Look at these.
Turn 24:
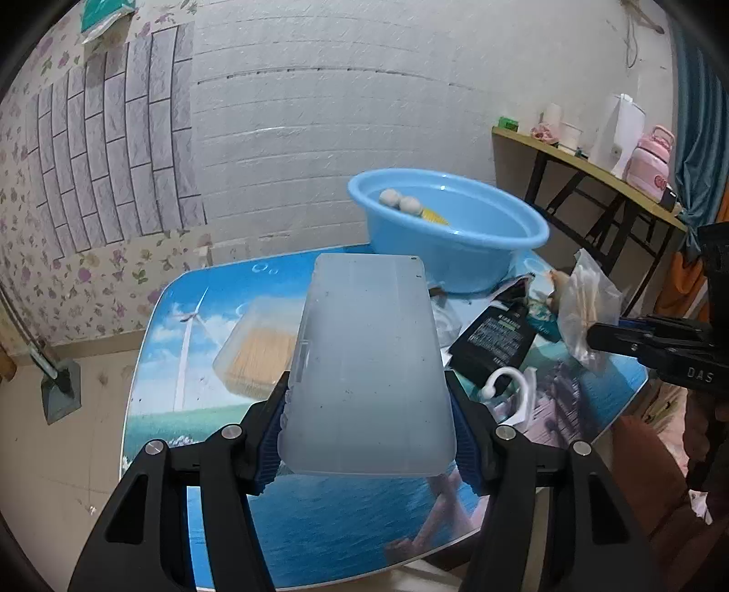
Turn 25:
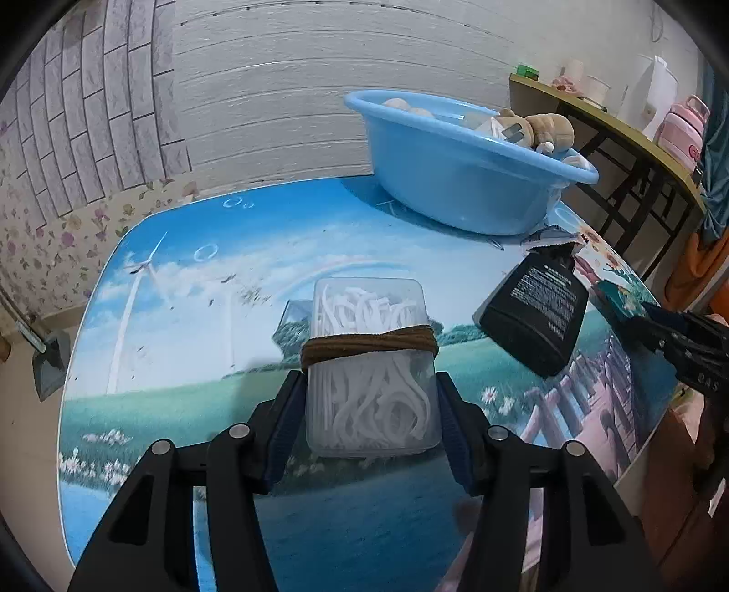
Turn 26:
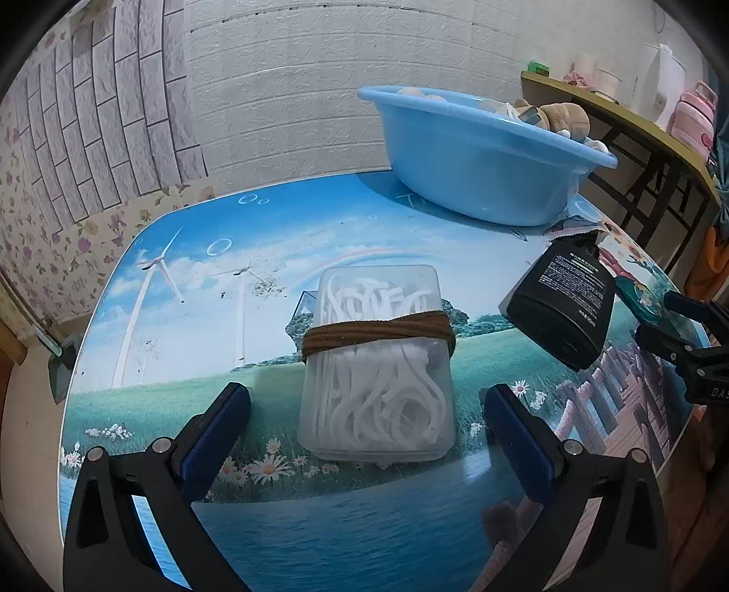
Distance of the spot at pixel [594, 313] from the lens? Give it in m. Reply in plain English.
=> In camera coordinates, the spot at pixel [594, 313] has a depth of 0.115 metres.
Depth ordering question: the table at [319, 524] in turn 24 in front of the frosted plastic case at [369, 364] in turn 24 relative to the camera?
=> No
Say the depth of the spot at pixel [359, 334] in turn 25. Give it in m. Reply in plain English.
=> The distance between the lens and the spot at pixel [359, 334] in turn 25 is 0.110 metres.
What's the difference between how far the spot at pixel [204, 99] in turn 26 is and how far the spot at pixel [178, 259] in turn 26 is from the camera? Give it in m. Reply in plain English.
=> Compared with the spot at pixel [178, 259] in turn 26, the spot at pixel [204, 99] in turn 26 is farther from the lens by 0.243 metres.
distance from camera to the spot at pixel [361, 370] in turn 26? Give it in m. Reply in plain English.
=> Looking through the camera, the spot at pixel [361, 370] in turn 26 is about 0.092 metres away.
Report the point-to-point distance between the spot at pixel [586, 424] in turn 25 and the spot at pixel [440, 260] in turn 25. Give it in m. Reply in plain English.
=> The spot at pixel [586, 424] in turn 25 and the spot at pixel [440, 260] in turn 25 sit about 0.153 metres from each other.
